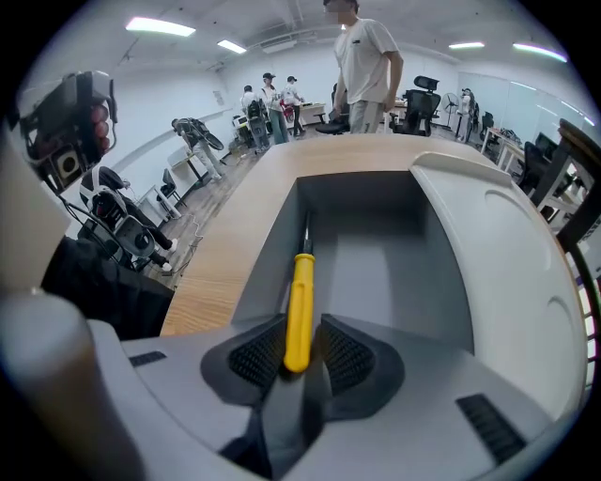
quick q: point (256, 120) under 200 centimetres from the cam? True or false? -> False.
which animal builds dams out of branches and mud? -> The beaver
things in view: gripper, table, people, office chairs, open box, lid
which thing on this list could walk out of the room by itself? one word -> People
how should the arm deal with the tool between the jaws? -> Grip it firmly by the handle and keep the metal tip pointed away from people.
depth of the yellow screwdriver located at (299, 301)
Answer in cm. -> Approx. 10.9 centimetres.
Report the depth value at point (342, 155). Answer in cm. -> Approx. 29.6 centimetres.
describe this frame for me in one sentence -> A gripper's black fingers are around a yellow-handled screwdriver at an open gray box on a wooden table, with several people and office chairs in the room behind.
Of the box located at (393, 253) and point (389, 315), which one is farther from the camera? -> The box located at (393, 253).
